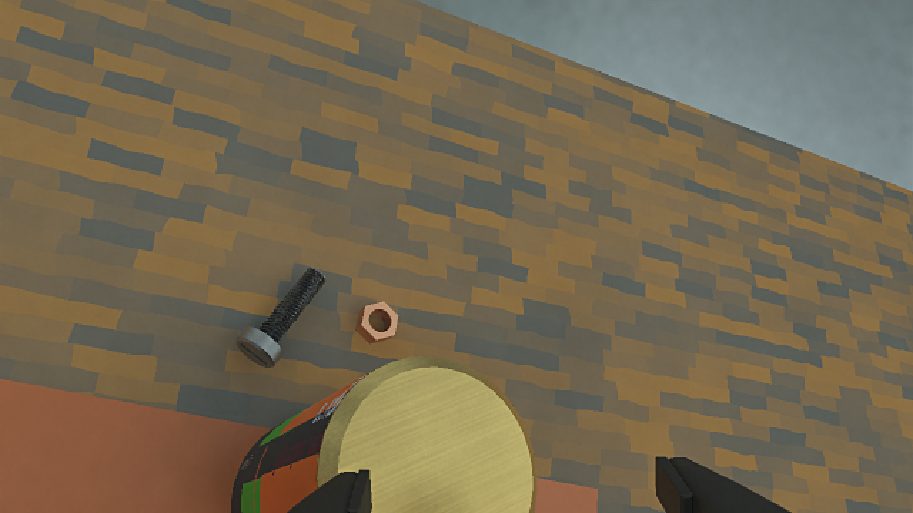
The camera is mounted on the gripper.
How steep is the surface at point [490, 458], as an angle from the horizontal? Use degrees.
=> 0 degrees.
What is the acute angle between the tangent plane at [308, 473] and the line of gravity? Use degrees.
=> 0 degrees.
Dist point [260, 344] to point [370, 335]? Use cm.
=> 5.3 cm.
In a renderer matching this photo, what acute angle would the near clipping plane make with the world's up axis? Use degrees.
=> 57 degrees.
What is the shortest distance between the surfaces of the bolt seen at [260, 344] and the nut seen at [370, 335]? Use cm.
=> 2.1 cm.
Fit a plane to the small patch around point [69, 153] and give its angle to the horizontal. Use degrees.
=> 0 degrees.
